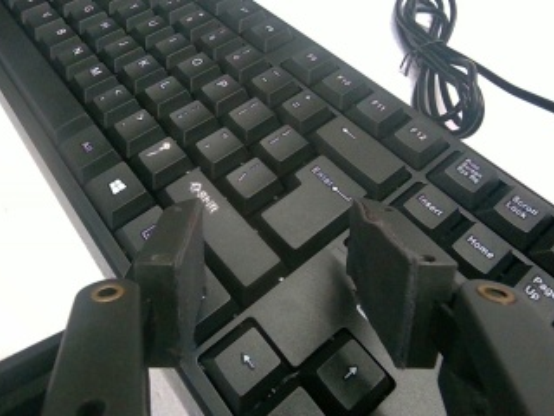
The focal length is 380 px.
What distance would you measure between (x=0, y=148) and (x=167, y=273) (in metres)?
0.140

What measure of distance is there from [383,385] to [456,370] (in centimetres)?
3.7

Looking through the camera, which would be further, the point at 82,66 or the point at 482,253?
the point at 82,66

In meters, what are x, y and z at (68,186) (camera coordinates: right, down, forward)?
(-0.076, -0.008, 0.131)

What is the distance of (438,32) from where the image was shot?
21.1 centimetres

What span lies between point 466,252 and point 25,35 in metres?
0.211

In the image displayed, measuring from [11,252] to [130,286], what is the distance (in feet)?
0.314

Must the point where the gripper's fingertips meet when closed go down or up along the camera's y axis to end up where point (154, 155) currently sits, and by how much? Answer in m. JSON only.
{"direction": "up", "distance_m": 0.026}

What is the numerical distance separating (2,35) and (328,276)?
0.191m

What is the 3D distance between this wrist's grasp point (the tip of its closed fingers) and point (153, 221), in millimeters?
40

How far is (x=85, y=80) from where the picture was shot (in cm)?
15.3

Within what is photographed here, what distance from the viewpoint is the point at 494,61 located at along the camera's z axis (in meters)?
0.211

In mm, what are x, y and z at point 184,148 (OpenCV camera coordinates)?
(-35, -23, 140)

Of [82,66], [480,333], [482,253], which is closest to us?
[480,333]

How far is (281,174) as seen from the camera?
0.134 m

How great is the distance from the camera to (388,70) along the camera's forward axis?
0.657ft

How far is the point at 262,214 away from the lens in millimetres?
122

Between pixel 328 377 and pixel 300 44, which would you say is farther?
pixel 300 44

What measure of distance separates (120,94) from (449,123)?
0.141m

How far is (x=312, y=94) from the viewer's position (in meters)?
0.153

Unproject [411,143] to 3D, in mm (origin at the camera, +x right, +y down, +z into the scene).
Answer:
(48, -24, 141)

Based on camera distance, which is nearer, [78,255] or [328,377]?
[328,377]

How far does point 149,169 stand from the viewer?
130 mm

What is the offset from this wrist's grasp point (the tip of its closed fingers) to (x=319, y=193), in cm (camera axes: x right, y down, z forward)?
(1.5, -1.1, 1.5)

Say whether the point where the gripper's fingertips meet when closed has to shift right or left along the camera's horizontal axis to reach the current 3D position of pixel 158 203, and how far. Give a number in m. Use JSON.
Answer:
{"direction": "left", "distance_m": 0.040}

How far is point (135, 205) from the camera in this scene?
12.3 centimetres

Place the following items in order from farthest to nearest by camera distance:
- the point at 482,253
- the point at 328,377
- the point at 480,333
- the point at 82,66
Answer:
the point at 82,66
the point at 482,253
the point at 328,377
the point at 480,333
